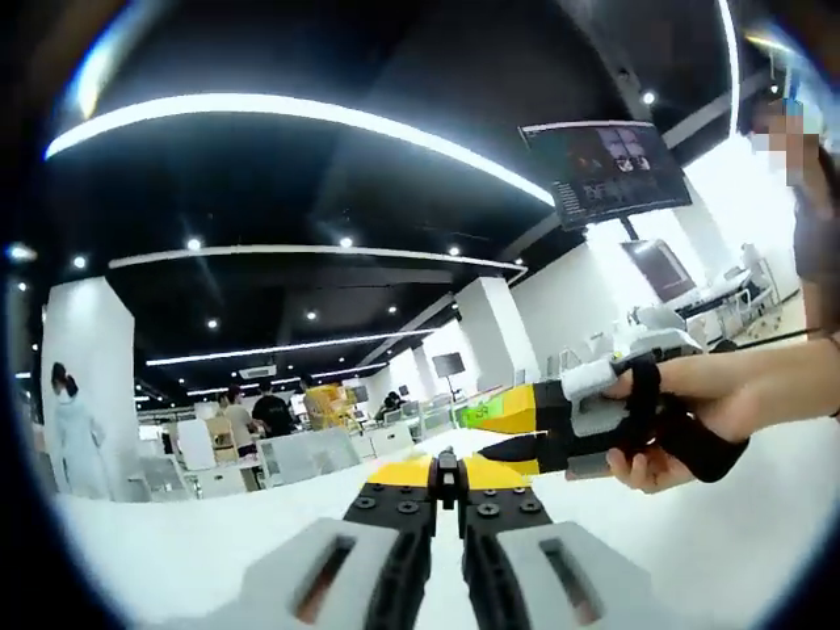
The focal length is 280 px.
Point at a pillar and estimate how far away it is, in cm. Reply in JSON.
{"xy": [491, 324], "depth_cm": 447.2}
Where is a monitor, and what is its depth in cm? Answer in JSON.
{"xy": [608, 169], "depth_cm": 64.4}
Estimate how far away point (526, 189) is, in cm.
256.5
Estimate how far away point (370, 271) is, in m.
3.823
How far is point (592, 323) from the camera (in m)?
4.470
